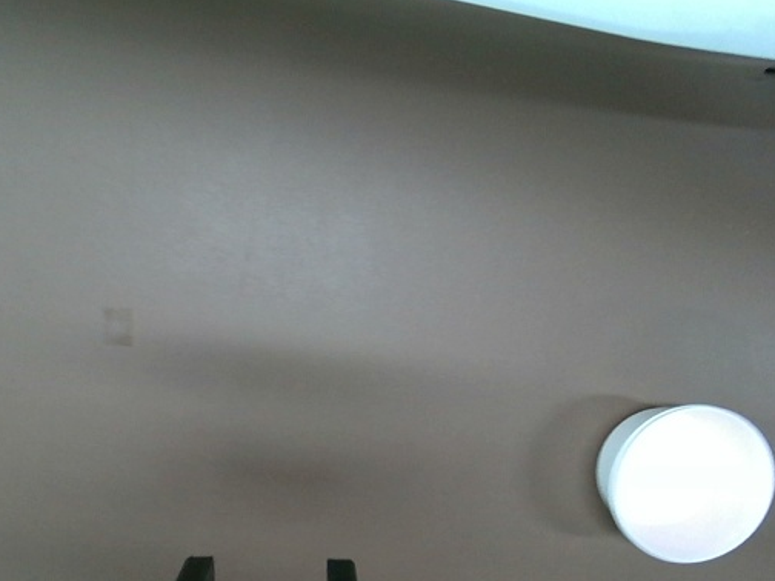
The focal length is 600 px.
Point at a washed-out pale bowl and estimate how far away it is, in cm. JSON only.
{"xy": [686, 483], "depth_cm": 47.7}
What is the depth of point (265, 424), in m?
0.47
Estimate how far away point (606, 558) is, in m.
0.49
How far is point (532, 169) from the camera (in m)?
0.46
